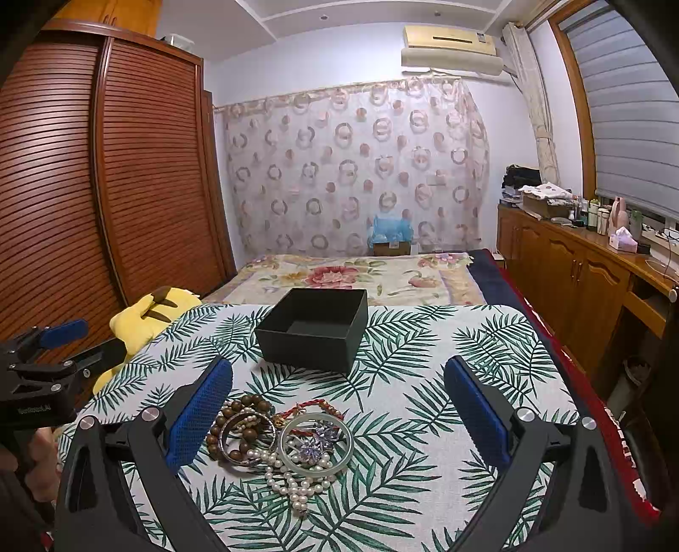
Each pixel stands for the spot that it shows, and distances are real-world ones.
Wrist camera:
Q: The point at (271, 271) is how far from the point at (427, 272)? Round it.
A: About 0.8 m
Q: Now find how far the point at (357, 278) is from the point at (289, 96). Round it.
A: About 1.8 m
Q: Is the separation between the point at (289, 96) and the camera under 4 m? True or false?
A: True
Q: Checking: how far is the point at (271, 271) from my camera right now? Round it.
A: About 1.4 m
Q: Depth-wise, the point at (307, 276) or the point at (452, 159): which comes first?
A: The point at (307, 276)
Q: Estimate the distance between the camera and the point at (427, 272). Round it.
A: About 1.3 m
